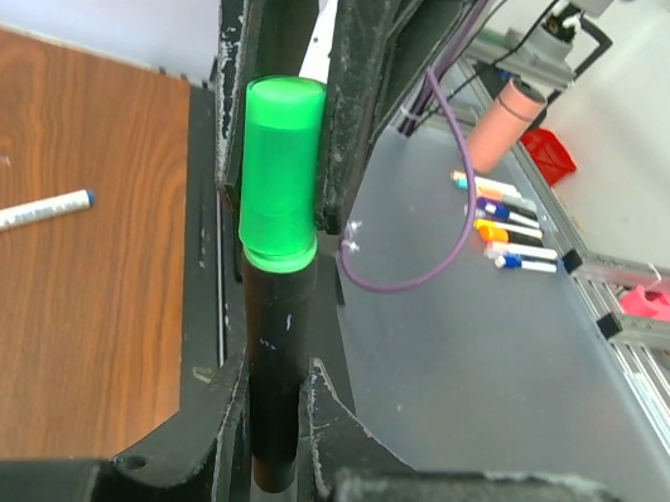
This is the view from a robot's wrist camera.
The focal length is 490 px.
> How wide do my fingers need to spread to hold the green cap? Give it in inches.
0.6
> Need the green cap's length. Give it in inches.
1.6
